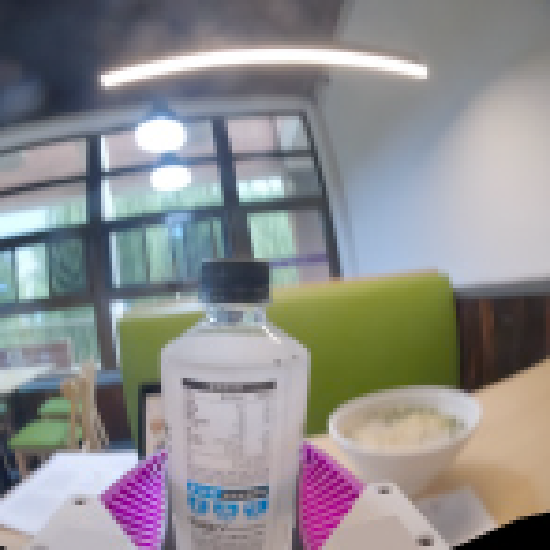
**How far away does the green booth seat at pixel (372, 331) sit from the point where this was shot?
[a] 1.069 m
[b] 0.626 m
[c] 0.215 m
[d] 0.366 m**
a

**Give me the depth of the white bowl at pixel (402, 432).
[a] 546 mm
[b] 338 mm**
b

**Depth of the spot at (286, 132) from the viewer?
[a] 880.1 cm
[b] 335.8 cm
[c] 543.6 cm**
b

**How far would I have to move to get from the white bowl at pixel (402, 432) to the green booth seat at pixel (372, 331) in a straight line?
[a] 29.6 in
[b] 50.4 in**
a

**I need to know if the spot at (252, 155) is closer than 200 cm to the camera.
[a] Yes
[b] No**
b

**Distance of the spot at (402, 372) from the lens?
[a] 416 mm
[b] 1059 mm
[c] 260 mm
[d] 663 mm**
b

